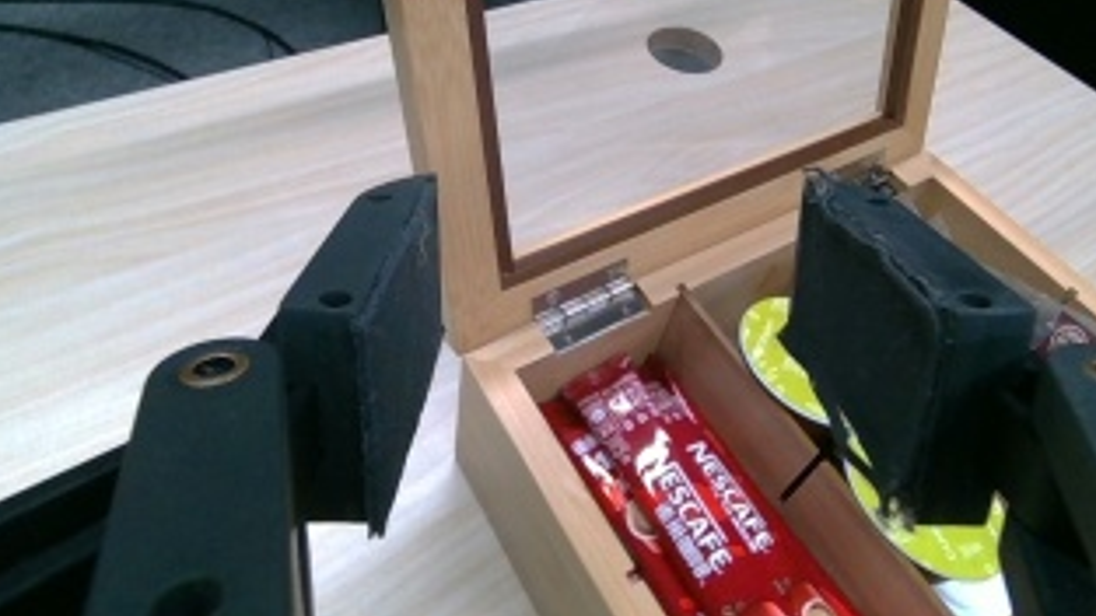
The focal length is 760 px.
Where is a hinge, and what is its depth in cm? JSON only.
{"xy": [597, 302], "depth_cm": 25.5}
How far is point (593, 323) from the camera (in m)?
0.25
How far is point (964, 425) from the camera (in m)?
0.07
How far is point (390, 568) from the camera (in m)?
0.26
